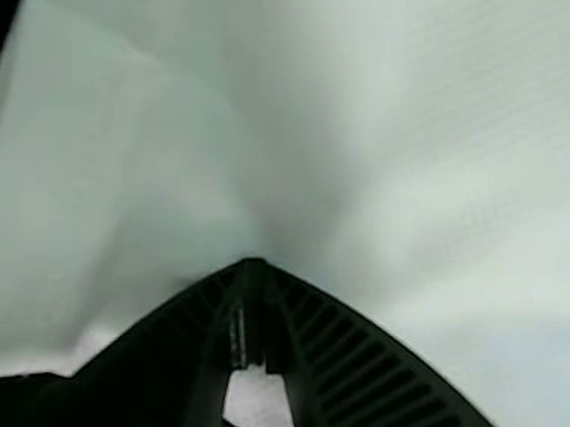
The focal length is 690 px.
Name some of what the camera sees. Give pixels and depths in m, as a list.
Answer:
- white shirt (461, 99): 0.137 m

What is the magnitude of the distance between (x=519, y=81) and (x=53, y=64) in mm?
94

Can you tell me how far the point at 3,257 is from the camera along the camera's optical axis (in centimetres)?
14.9

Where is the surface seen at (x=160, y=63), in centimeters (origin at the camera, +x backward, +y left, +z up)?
(-14.1, 2.5, 3.1)

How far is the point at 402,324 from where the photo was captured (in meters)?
0.160

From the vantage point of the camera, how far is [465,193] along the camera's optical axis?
14.3cm

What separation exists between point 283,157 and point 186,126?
0.021m

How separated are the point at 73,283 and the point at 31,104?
0.039m

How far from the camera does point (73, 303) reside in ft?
0.500

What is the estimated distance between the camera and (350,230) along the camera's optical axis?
152 mm

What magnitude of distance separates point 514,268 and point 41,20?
111 mm

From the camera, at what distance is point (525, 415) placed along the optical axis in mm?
165

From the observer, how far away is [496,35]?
13.5cm

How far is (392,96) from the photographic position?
0.134 metres

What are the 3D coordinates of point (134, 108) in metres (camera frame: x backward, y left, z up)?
(-0.143, 0.031, 0.022)
